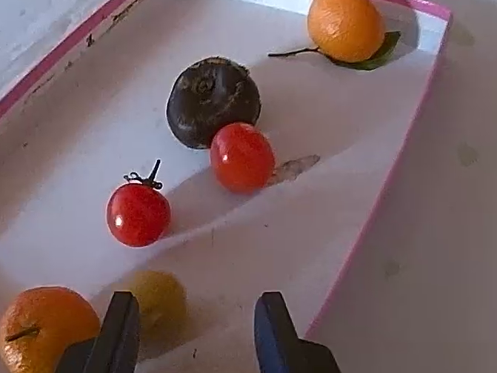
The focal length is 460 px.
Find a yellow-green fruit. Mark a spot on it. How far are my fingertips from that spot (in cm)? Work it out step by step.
Where the fingertips would meet: at (200, 309), depth ≈ 12.9 cm
Yellow-green fruit: at (158, 293), depth ≈ 16.0 cm
Ahead = object depth - fingertip depth = 16.0 - 12.9 = 3.1 cm
Right of the fingertips ≈ -1.5 cm
Down from the fingertips ≈ 0.3 cm
Total distance = √(ahead² + right² + down²) = √(3.1² + (-1.5)² + 0.3²) = 3.5 cm
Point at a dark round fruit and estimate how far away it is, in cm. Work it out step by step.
Location: (215, 92)
Opposite edges: (168, 122), (252, 79)
Size in the image = √((252 - 168)² + (122 - 79)²) = 94 px
Actual size ≈ 4.2 cm
Distance from the camera = focal length × actual size / size in the image = 460 × 4.2 / 94 = 20.6 cm
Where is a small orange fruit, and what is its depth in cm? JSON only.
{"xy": [347, 32], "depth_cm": 20.5}
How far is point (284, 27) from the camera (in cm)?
25.3
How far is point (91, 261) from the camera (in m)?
0.192
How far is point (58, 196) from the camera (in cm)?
21.6
